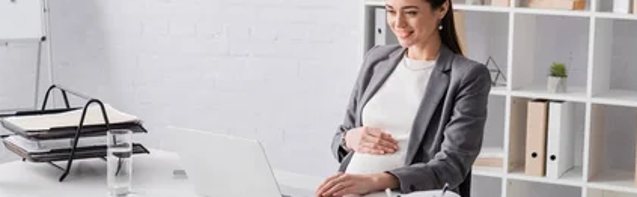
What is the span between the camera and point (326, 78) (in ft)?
15.9

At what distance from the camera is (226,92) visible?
5126mm

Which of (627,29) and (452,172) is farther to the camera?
(627,29)

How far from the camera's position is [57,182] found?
2.99 meters

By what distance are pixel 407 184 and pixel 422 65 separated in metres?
0.40

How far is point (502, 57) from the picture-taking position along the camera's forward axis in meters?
4.50

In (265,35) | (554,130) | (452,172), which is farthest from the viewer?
(265,35)

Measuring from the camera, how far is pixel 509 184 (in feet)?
14.0

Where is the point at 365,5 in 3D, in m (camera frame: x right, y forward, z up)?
(0.17, 4.45, 0.33)

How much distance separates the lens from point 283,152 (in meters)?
5.03

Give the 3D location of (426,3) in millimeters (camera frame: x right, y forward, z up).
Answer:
(261, 2998, 229)

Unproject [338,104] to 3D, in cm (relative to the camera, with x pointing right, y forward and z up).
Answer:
(8, 486, -2)

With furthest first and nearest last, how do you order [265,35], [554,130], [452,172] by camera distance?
[265,35]
[554,130]
[452,172]

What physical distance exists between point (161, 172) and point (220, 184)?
1.31 ft

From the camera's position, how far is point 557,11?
4.03m

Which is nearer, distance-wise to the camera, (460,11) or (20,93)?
(460,11)

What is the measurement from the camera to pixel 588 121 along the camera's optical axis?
4068 millimetres

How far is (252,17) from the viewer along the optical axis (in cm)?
499

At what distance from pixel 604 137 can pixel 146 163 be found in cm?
180

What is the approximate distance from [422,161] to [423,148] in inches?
1.4

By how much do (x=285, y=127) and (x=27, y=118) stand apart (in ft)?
6.26

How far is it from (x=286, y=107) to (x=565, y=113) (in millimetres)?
1283

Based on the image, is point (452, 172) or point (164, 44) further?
point (164, 44)
